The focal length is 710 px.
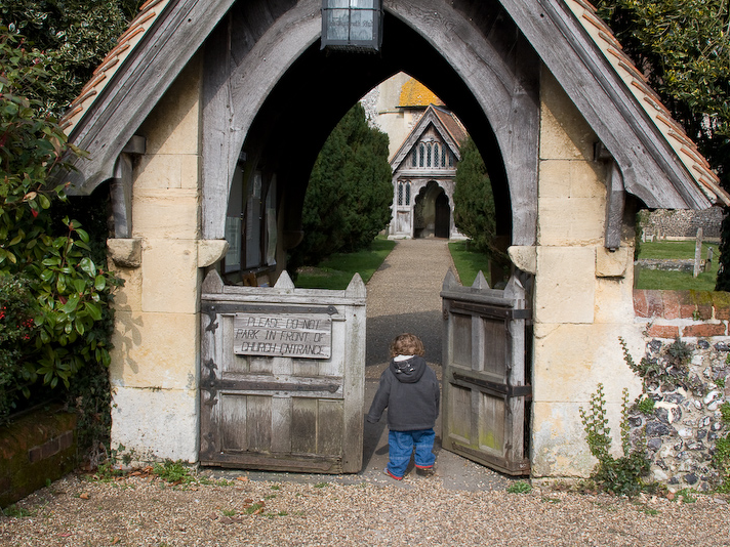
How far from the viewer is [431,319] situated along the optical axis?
14444mm

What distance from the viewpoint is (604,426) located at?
17.6ft

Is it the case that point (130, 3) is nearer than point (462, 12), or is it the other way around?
point (462, 12)

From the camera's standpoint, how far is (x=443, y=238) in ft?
135

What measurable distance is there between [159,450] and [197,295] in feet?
4.25

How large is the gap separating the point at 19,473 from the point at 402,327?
8939 mm

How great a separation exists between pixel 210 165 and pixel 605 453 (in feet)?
12.5

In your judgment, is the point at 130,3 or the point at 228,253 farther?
the point at 130,3

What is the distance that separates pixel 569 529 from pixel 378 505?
4.42 ft

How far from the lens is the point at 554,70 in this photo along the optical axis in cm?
501

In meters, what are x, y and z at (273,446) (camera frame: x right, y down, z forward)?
(-0.74, 1.40, 5.71)

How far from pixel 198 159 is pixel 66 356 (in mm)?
1836

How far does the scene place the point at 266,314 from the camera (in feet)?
18.6

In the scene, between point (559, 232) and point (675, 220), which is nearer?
point (559, 232)

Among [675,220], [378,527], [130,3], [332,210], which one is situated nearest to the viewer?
[378,527]

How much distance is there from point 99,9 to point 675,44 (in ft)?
18.6

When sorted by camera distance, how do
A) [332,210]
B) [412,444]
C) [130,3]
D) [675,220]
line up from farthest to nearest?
[675,220] > [332,210] > [130,3] > [412,444]

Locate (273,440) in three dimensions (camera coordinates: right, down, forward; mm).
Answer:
(-743, 1357, 5715)

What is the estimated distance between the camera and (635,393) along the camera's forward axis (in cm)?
535

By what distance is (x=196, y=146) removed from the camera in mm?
5536

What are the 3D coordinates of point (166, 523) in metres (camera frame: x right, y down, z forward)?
(-1.33, 1.69, 4.75)

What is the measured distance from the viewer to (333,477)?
5707 millimetres

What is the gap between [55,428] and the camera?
536 centimetres
